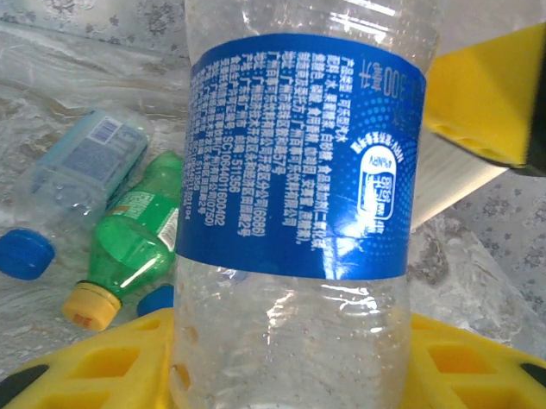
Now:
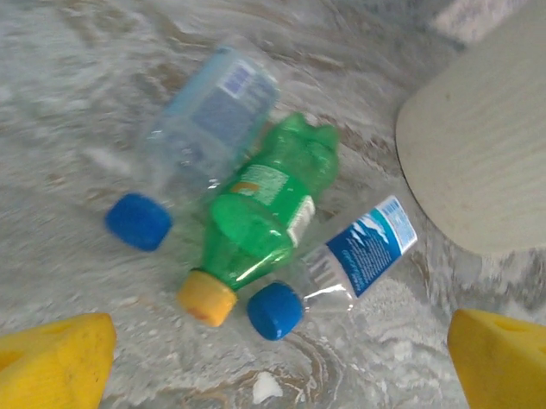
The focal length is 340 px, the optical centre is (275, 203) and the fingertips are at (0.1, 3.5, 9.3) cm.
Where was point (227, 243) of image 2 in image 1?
[108, 257]
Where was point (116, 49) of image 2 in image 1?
[2, 128]
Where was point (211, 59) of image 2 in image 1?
[81, 119]
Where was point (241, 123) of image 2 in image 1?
[111, 162]
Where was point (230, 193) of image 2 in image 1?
[106, 217]
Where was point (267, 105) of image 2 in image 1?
[135, 147]
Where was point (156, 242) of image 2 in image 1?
[41, 268]
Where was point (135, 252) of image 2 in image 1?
[29, 287]
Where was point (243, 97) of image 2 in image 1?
[111, 143]
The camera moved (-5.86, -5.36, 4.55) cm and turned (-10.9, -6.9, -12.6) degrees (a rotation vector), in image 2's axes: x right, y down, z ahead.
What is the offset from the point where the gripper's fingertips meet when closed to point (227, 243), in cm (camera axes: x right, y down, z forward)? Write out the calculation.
In image 1: (108, 257)
Lens distortion: small
Without the rotation = (108, 257) rotated by (10.9, 6.9, 12.6) degrees = (156, 160)
Disparity in y = 160 − 243 = -83 px
Pixels from centre = 160 − 203 = -43 px
Depth = (focal length × move down − pixels from centre × move ahead) ÷ disparity = (340 × (-5.36) − (-43) × 4.55) ÷ (-83) = (-1822.4 − (-195.65)) ÷ (-83) = -1626.75 ÷ (-83) = 19.6 cm
Right of the camera = (x − centre x) × depth ÷ focal length = (227 − 275) × 19.6 ÷ 340 = -2.8 cm
Down from the camera = (y − centre y) × depth ÷ focal length = (243 − 203) × 19.6 ÷ 340 = 2.3 cm
Offset = (right, down, depth) − fingertips = (-2.8, 2.3, 19.6) − (0.1, 3.5, 9.3) = (-2.9, -1.2, 10.3) cm
Would the fingertips close on that exact spot? no
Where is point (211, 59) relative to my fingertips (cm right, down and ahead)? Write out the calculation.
In image 1: (81, 119)
Lens distortion: small
Without the rotation = (81, 119) rotated by (10.9, 6.9, 12.6) degrees = (149, 16)
Disparity in x = 149 − 211 = -62 px
Pixels from centre = 149 − 275 = -126 px
Depth = (focal length × move right − pixels from centre × move ahead) ÷ disparity = (340 × (-5.86) − (-126) × 4.55) ÷ (-62) = (-1992.4 − (-573.3)) ÷ (-62) = -1419.1 ÷ (-62) = 22.9 cm
Right of the camera = (x − centre x) × depth ÷ focal length = (211 − 275) × 22.9 ÷ 340 = -4.3 cm
Down from the camera = (y − centre y) × depth ÷ focal length = (59 − 203) × 22.9 ÷ 340 = -9.7 cm
Offset = (right, down, depth) − fingertips = (-4.3, -9.7, 22.9) − (0.1, 3.5, 9.3) = (-4.4, -13.2, 13.6) cm
Would the fingertips close on that exact spot? no
